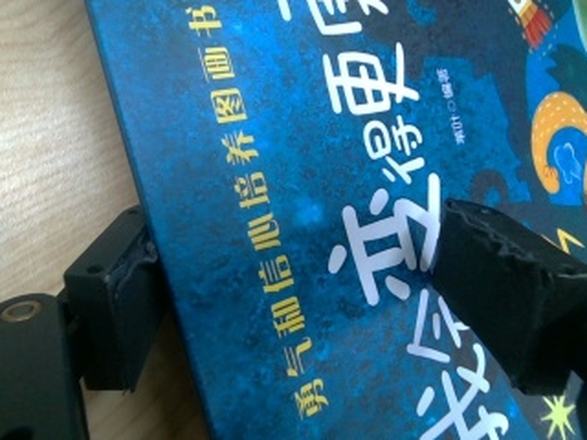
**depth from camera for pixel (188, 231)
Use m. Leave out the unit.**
0.073

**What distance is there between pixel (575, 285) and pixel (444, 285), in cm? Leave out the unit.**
3.0

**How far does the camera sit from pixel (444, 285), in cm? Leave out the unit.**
9.4

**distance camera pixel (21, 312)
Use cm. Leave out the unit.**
6.0

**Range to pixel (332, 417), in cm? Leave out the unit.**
8.3

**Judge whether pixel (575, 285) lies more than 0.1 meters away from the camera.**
no

